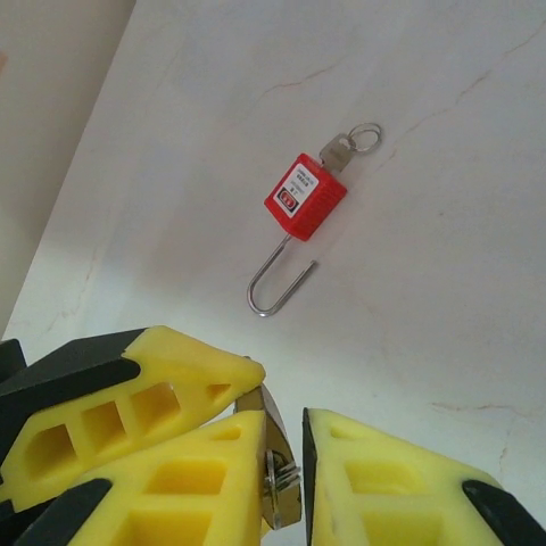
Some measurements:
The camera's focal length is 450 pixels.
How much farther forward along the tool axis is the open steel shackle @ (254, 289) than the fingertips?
8.5in
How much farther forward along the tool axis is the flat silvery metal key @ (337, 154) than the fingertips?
8.9in
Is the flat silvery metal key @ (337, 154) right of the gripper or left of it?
right
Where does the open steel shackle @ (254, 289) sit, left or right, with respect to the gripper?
left
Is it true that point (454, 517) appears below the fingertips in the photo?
yes
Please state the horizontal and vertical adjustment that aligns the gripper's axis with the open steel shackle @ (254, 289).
left by 0.9in; down by 3.3in
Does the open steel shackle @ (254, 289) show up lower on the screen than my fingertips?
no
